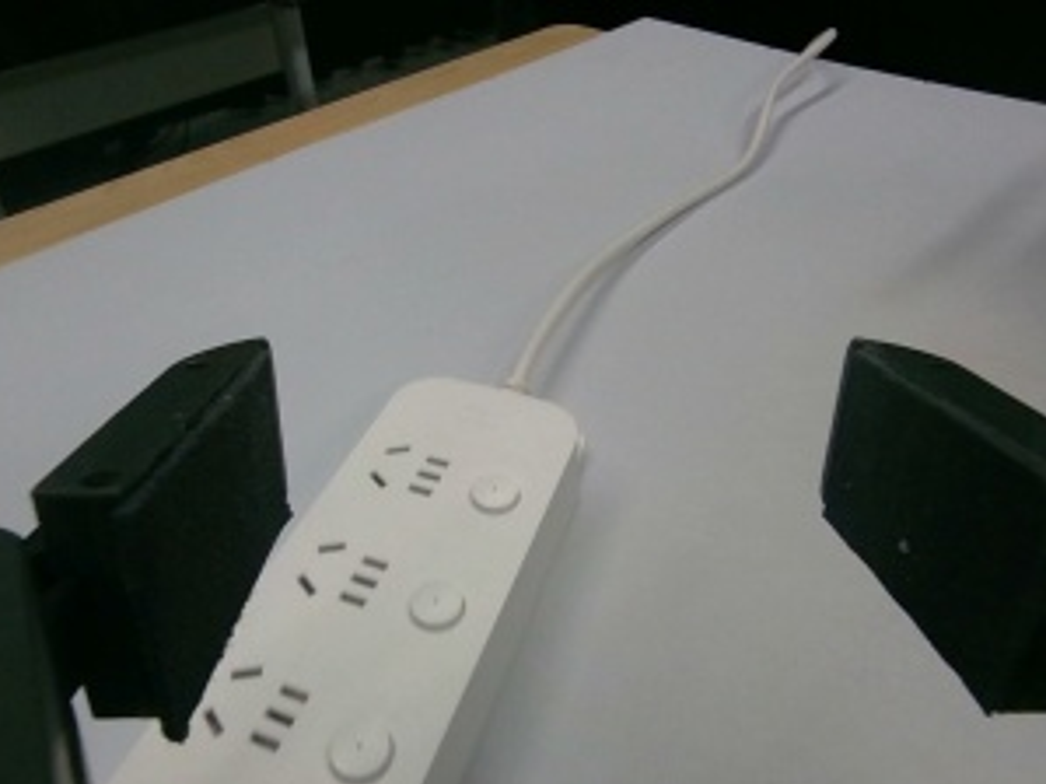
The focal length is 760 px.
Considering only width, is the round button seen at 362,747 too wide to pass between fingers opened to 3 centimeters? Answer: no
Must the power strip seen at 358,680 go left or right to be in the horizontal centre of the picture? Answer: right
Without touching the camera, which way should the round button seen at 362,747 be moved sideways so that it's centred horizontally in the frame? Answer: right
